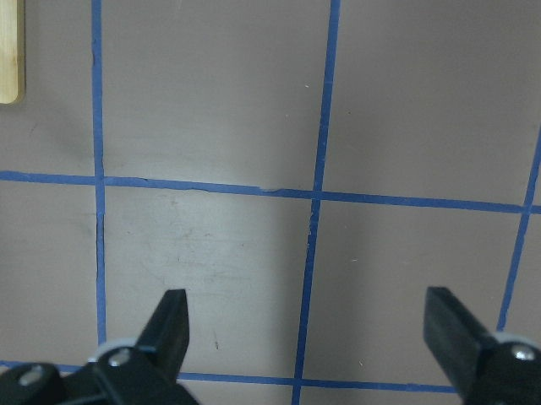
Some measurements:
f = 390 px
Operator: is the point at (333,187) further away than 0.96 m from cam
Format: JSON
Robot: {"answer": false}
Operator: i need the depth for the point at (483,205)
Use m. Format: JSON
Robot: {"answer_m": 0.444}
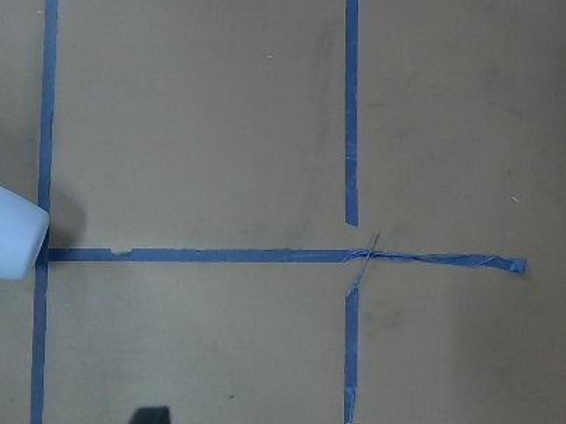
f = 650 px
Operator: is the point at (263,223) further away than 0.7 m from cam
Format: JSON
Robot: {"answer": false}
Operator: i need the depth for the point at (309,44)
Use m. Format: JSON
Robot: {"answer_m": 0.519}
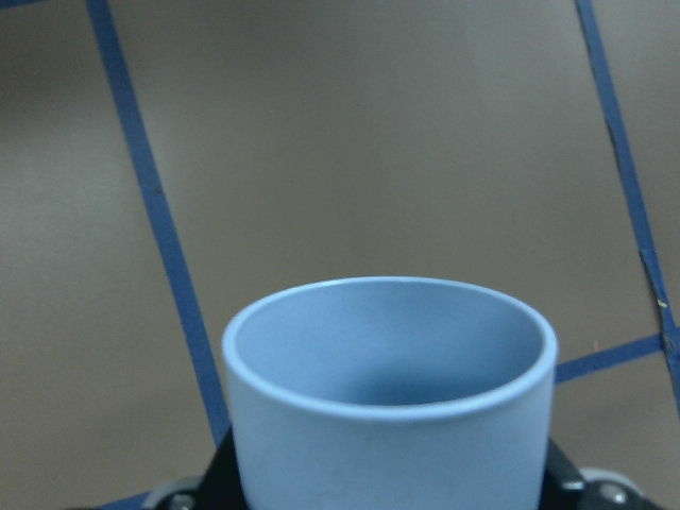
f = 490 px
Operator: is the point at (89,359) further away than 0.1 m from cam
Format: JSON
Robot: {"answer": true}
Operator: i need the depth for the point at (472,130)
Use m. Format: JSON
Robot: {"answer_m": 0.250}
